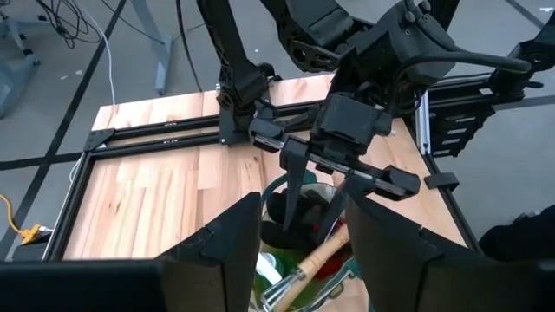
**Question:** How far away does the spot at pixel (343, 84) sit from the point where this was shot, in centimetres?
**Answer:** Maybe 30.9 cm.

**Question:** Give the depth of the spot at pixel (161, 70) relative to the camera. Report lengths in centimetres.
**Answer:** 215.2 cm.

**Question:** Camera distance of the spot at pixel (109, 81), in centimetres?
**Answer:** I'd say 221.9 cm.

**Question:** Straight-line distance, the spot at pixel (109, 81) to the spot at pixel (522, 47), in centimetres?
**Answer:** Straight line: 251.1 cm.

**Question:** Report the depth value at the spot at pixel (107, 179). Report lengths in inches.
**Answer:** About 24.2 in.

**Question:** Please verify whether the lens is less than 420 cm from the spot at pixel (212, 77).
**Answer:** yes

